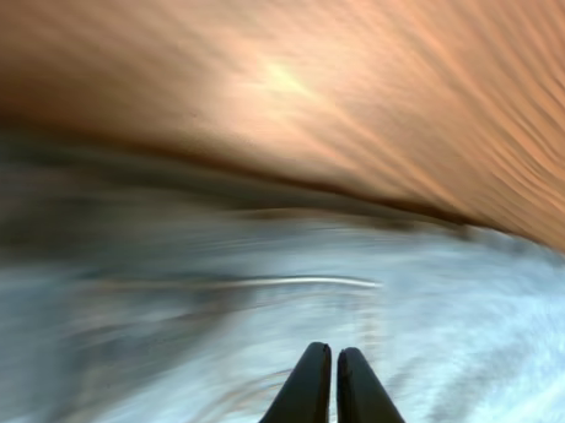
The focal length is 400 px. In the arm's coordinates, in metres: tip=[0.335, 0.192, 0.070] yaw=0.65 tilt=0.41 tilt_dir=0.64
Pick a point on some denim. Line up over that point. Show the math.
Denim: at (148, 280)
Going straight down, the gripper lands at: (255, 222)
Error right in the picture ≈ -0.044 m
Error up in the picture ≈ -0.017 m
Picture right, in the arm's axes = (cos(yaw), sin(yaw)) = (cos(0.65), sin(0.65)) = (0.796, 0.605)
Picture up, in the arm's axes = (-sin(yaw), cos(yaw)) = (-0.605, 0.796)
Move = error right · picture right + error up · picture up = -0.044 · (0.796, 0.605) + (-0.017) · (-0.605, 0.796) = (-0.025, -0.040) m
Target = tip + move = (0.335, 0.192) + (-0.025, -0.040) = (0.310, 0.152) m
Length of the move = √((-0.025)² + (-0.040)²) = 0.047 m
Lined up to begin with (within 0.02 m)? 0.047 ≥ 0.02, so no
